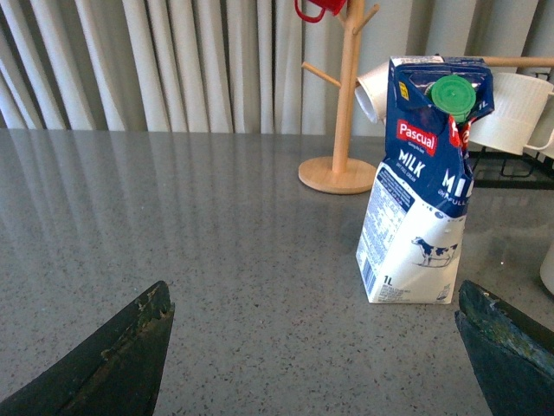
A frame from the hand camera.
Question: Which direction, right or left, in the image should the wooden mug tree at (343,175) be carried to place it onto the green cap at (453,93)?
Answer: Right

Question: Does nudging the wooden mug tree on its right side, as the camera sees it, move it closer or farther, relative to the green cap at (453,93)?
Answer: Farther

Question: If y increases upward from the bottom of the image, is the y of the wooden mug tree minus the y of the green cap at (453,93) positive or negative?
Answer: Negative

